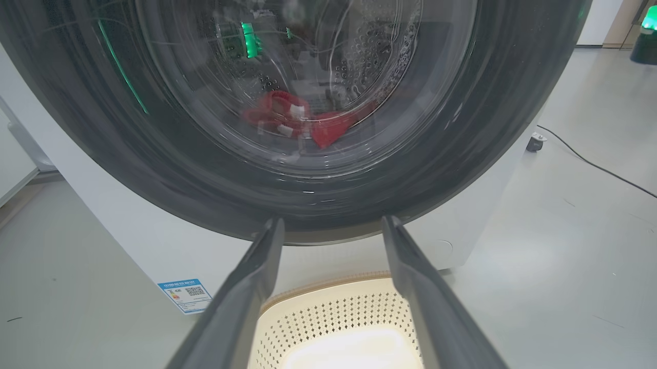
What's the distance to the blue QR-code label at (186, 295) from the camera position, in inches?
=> Estimated at 16.5 in.
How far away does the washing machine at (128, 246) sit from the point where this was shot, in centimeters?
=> 33.3 cm, roughly.
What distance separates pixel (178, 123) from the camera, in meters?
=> 0.251 m from the camera.
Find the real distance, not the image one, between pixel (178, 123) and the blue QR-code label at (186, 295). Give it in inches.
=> They're about 12.6 in apart.
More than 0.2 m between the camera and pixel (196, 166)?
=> Yes.
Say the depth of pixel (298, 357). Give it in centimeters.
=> The camera is 39.7 cm from pixel (298, 357).
